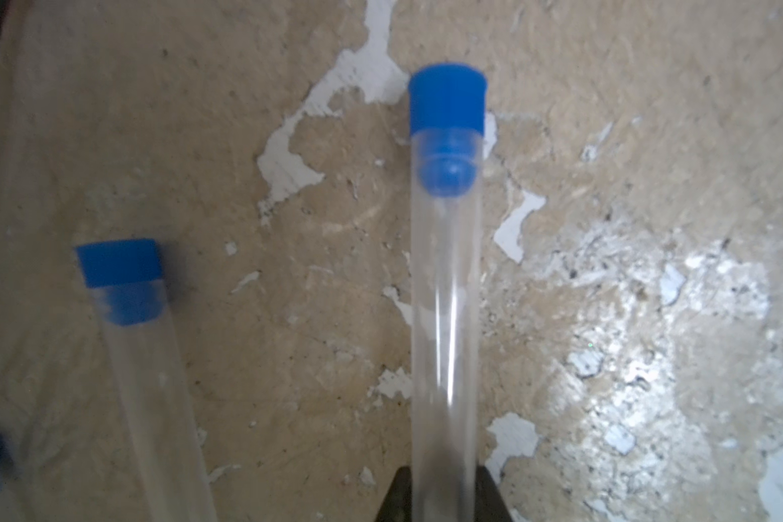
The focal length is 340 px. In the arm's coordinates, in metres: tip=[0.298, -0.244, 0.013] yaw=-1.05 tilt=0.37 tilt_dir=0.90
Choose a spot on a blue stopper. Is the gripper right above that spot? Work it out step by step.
Blue stopper: at (119, 265)
Going straight down, the gripper lands at: (442, 481)
Error right in the picture ≈ -0.080 m
Error up in the picture ≈ 0.059 m
Picture right, in the arm's axes = (cos(yaw), sin(yaw)) = (cos(-1.05), sin(-1.05)) = (0.498, -0.867)
Picture up, in the arm's axes = (-sin(yaw), cos(yaw)) = (0.867, 0.498)
Move = error right × picture right + error up × picture up = -0.080 × (0.498, -0.867) + 0.059 × (0.867, 0.498) = (0.011, 0.099) m
Target = tip + move = (0.298, -0.244) + (0.011, 0.099) = (0.309, -0.145) m
Length of the move = √(0.011² + 0.099²) = 0.100 m
Lined up (within 0.02 m)? 0.100 ≥ 0.02, so no
